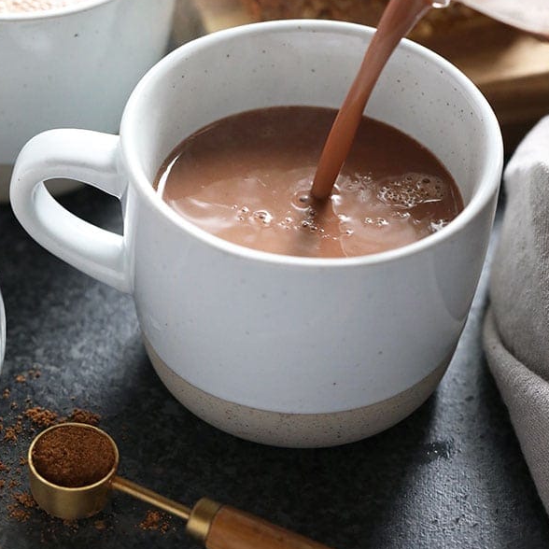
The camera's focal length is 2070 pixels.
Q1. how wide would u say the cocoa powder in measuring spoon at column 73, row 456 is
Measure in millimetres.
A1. 21

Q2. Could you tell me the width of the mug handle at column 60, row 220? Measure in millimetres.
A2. 29

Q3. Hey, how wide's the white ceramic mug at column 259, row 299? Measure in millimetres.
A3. 105

